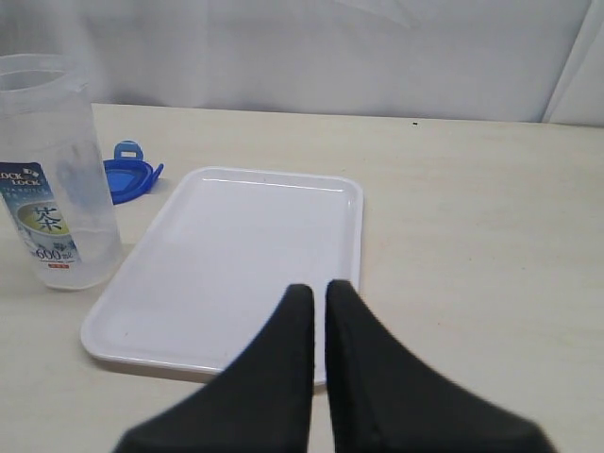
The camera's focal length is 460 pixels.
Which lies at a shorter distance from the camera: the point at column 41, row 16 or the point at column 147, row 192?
The point at column 147, row 192, by the look of it.
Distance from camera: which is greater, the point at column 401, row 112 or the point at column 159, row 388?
The point at column 401, row 112, I'd say.
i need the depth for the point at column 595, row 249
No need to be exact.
The depth is 44 cm.
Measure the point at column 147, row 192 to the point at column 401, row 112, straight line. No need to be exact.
Roughly 39 cm in a straight line.
